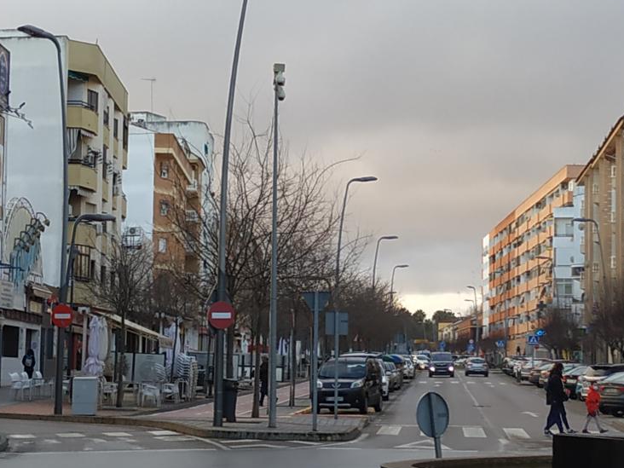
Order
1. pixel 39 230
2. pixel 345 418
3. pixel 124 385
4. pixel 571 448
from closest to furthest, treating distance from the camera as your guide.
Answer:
1. pixel 571 448
2. pixel 345 418
3. pixel 124 385
4. pixel 39 230

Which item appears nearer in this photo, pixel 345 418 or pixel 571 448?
pixel 571 448

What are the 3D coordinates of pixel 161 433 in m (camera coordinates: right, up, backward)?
(-3.51, -4.66, -31.94)

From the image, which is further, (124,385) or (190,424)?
(124,385)

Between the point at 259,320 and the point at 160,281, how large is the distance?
26400 mm

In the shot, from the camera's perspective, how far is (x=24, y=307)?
61.6 m

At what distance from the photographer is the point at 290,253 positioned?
1729 inches

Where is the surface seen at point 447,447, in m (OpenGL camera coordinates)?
(2.79, -4.42, -28.26)

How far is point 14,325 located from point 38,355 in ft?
18.1

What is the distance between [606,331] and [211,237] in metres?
37.7

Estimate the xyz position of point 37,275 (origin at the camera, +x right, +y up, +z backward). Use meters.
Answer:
(-13.20, -2.01, -65.79)

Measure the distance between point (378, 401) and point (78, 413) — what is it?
11.3m

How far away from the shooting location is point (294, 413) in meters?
42.2

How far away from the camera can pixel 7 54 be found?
190 feet

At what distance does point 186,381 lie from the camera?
51.8 meters

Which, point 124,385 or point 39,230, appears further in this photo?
point 39,230

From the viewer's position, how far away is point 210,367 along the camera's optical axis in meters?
60.4

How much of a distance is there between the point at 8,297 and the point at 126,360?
8.90 m

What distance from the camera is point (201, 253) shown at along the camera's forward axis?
42482 millimetres

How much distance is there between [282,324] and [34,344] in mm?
13737

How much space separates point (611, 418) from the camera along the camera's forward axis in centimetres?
4267

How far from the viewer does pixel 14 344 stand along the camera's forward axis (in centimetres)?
6116

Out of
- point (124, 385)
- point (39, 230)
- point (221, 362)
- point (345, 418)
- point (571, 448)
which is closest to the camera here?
point (571, 448)
